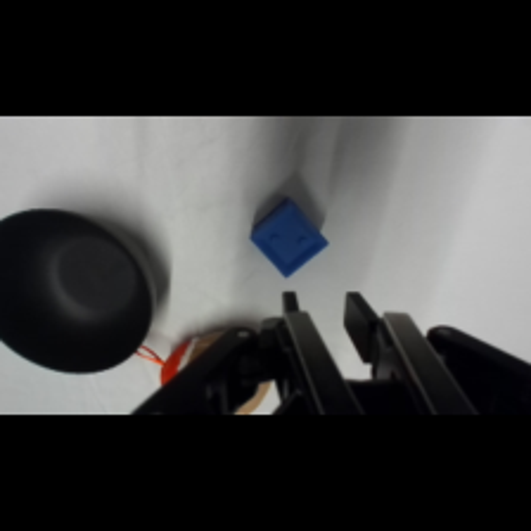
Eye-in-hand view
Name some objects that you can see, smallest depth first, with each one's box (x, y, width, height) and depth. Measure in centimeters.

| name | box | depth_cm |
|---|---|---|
| blue cube | [251, 199, 76, 78] | 27.5 |
| black bowl | [0, 211, 154, 164] | 34.6 |

